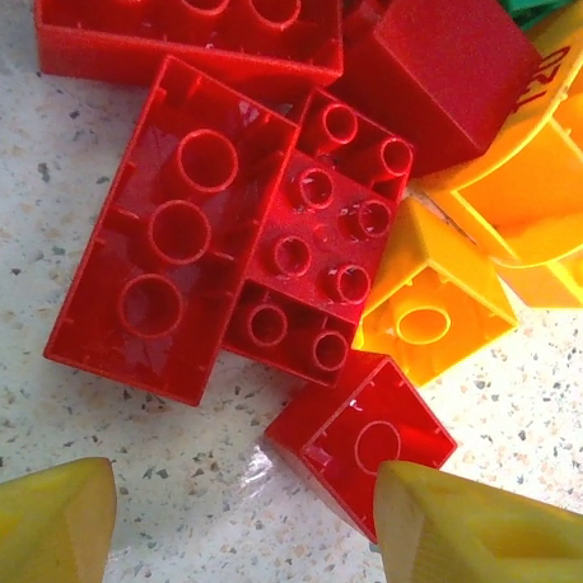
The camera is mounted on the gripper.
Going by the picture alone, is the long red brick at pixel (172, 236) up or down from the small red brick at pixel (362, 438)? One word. up
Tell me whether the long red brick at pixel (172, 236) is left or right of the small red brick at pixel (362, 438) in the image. left
